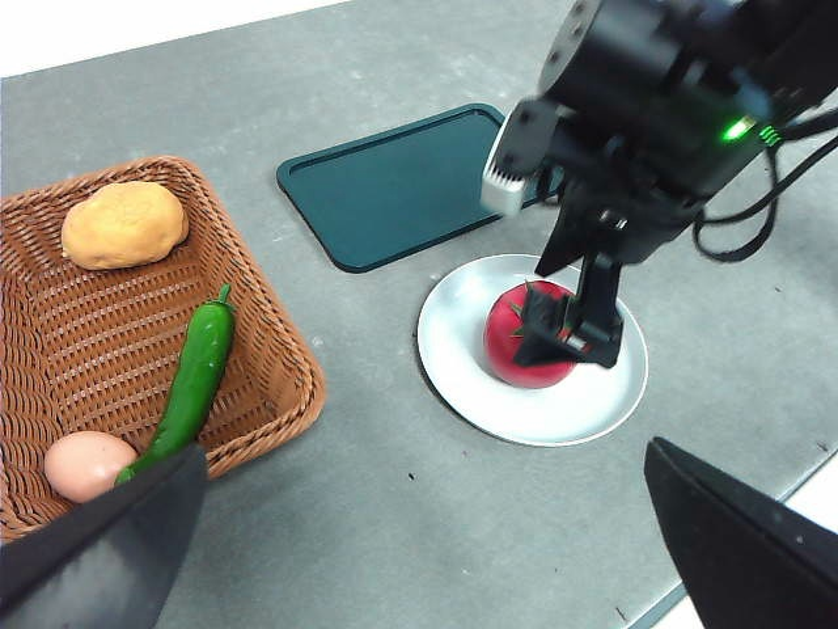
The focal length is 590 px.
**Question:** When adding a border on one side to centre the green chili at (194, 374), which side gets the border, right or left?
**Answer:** Left

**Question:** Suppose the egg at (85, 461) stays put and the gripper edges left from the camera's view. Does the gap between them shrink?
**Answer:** Yes

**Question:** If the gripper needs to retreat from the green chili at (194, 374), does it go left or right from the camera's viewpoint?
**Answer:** Right

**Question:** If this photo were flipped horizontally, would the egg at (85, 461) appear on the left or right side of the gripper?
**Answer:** Right

